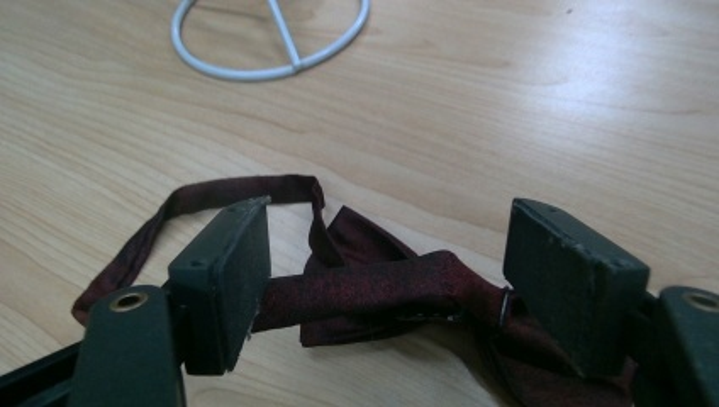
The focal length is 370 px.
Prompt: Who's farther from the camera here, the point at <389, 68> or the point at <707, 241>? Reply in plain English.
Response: The more distant is the point at <389, 68>.

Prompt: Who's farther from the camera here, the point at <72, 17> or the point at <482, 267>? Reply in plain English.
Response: The more distant is the point at <72, 17>.

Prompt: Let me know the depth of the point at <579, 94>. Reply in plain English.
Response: 20.0 cm from the camera.

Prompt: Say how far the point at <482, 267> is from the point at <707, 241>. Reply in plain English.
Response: Around 9.5 cm, point to point.

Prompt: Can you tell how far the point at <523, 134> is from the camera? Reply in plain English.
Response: Roughly 18.9 cm.

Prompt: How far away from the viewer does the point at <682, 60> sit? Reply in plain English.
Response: Looks like 20.8 cm.

